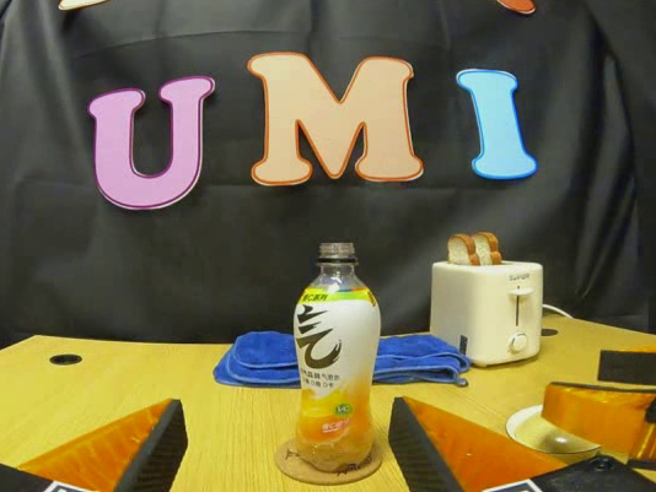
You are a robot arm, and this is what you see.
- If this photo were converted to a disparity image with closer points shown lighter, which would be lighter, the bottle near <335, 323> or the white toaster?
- The bottle
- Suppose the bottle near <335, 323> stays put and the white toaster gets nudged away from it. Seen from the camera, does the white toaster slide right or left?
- Right
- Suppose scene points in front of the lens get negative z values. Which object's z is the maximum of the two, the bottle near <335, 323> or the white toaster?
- The bottle
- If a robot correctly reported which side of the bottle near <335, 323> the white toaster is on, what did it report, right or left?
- Right
